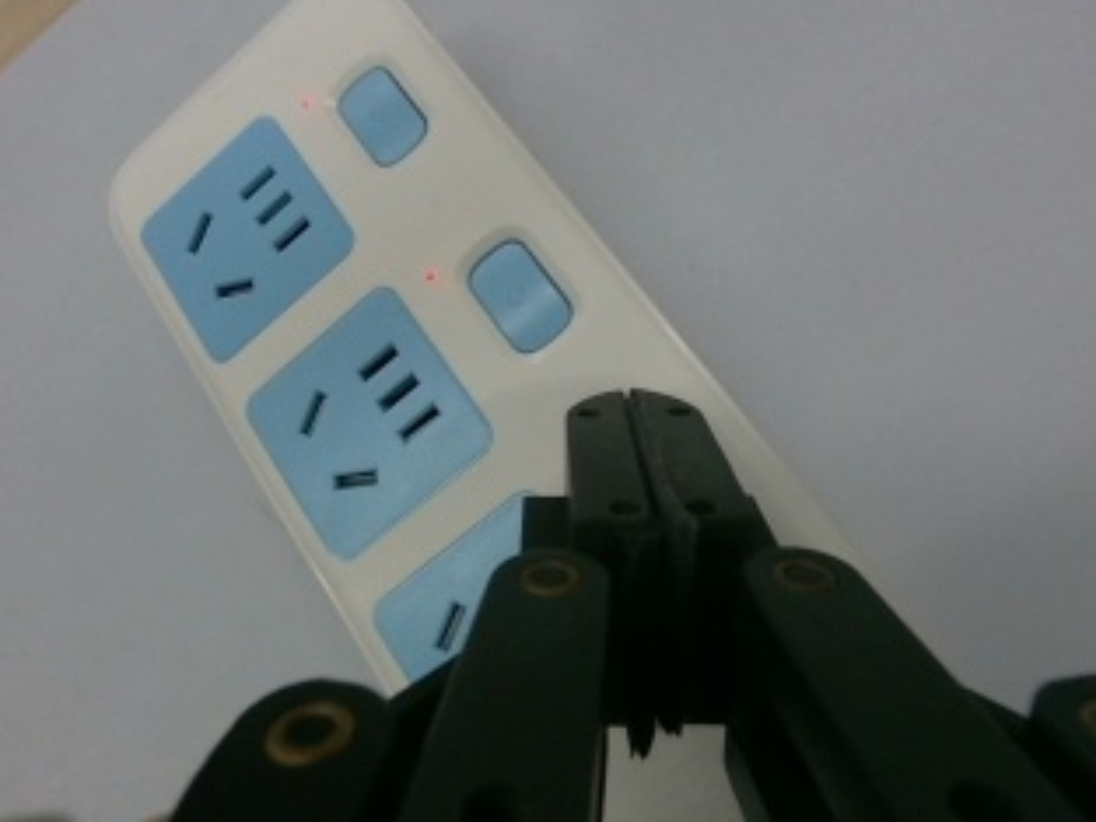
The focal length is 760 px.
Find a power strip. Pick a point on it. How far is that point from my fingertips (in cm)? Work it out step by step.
Where the fingertips would meet: at (632, 453), depth ≈ 11.4 cm
Power strip: at (400, 302), depth ≈ 12.5 cm
Ahead = object depth − fingertip depth = 12.5 − 11.4 = 1.1 cm
Right of the fingertips ≈ -3.7 cm
Down from the fingertips ≈ -2.4 cm
Total distance = √(ahead² + right² + down²) = √(1.1² + (-3.7)² + (-2.4)²) = 4.5 cm
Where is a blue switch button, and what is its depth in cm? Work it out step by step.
Pixel: (512, 288)
Edges: (493, 316), (547, 276)
Size in pixels = √((547 − 493)² + (316 − 276)²) = 67 px
Physical size ≈ 1.0 cm
Distance = focal length × physical size / size in pixels = 760 × 1.0 / 67 = 11.3 cm
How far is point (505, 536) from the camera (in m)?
0.116
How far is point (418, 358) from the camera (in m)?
0.123
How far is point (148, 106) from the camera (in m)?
0.183
